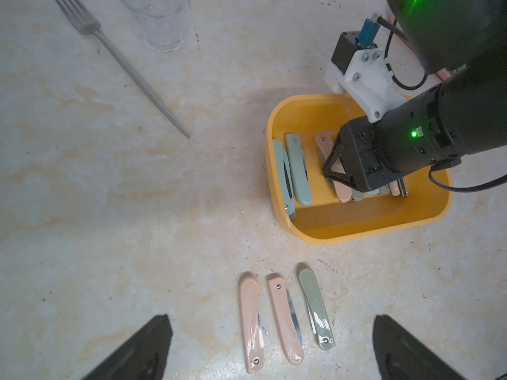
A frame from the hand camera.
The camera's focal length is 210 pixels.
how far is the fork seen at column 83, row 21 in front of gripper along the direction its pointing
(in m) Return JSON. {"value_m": 0.267}
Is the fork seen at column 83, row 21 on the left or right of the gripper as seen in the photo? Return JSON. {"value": "left"}
